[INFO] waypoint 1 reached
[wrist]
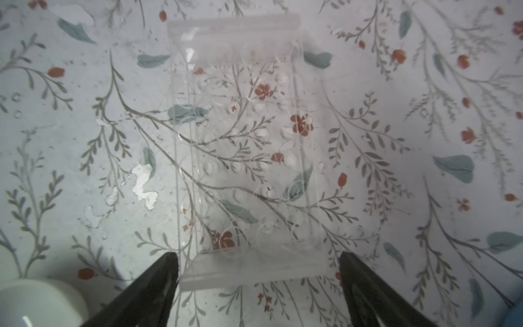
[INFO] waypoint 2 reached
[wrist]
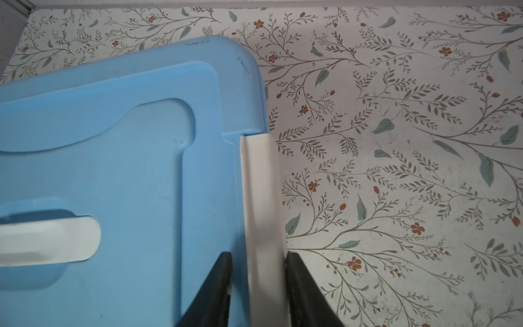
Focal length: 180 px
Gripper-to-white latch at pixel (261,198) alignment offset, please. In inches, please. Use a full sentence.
In the plane at right angles to the fingers, the tool must move to align with the white latch at pixel (261,198) by 0.1 inches to the right and 1.1 inches up.

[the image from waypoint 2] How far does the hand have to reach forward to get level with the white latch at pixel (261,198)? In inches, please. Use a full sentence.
Along the tool axis, the white latch at pixel (261,198) sits beyond the tool tip by 0.6 inches.

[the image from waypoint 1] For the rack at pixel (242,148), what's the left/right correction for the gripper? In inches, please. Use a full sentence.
The side offset from the fingertips to the rack at pixel (242,148) works out to 0.4 inches to the left.

